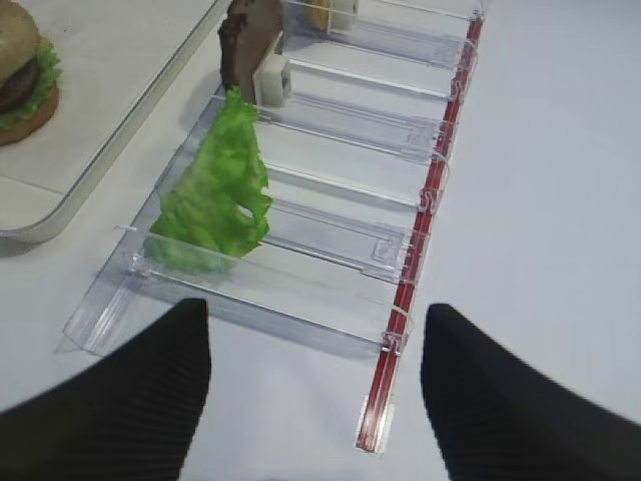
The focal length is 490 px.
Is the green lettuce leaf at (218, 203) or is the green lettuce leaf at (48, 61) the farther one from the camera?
The green lettuce leaf at (48, 61)
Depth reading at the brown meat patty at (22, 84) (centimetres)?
Approximately 36 centimeters
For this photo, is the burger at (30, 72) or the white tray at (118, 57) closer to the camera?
The burger
